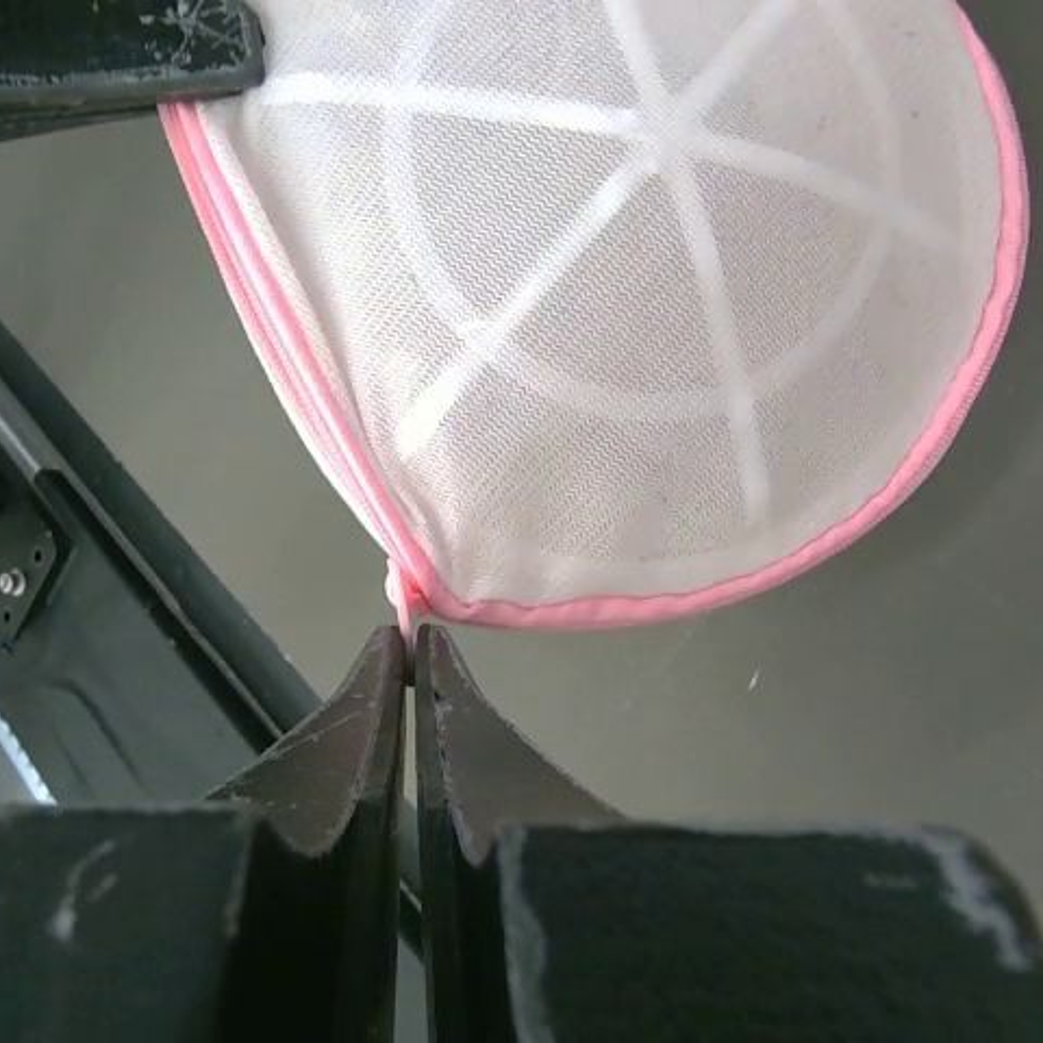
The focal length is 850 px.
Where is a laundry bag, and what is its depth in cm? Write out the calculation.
Position in the image: (624, 292)
Endpoints: (240, 313), (1009, 313)
Apparent size = 1009 - 240 = 769 px
True size ≈ 14.2 cm
Depth = focal length * true size / apparent size = 850 * 14.2 / 769 = 15.7 cm
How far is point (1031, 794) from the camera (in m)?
0.220
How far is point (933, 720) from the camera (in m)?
0.232
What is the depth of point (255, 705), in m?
0.368
